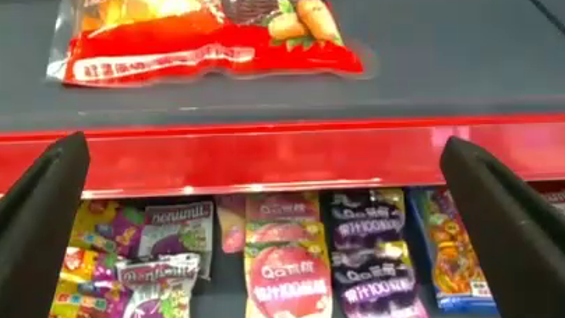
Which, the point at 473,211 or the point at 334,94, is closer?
the point at 473,211

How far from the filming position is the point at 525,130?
0.269 meters

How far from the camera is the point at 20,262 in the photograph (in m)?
0.080

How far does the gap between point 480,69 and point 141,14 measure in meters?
0.203

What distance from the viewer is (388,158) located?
0.264m

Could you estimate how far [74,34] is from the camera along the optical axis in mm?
262

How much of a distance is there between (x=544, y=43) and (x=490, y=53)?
42 millimetres

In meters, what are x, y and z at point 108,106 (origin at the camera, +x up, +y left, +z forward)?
(0.028, 0.096, 0.245)

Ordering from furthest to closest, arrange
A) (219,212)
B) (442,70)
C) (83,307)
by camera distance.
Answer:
(219,212) > (83,307) > (442,70)

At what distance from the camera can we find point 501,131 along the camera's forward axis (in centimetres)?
26.7

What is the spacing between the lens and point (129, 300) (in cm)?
55.9

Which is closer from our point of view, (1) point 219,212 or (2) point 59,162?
(2) point 59,162

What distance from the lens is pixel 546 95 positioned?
0.912 ft

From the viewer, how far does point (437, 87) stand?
0.903 ft

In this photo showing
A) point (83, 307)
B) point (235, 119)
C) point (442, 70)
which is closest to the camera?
point (235, 119)

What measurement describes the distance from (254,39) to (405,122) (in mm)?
95

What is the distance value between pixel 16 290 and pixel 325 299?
543 millimetres

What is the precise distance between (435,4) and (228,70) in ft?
0.570

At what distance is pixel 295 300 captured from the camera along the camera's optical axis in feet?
1.903

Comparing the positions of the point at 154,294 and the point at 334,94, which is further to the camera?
the point at 154,294

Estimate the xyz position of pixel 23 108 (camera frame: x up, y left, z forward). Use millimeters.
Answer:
(28, 144, 242)

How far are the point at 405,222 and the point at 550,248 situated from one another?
2.014ft

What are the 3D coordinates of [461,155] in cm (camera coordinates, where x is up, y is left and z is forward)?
(0.1, -4.6, 12.6)
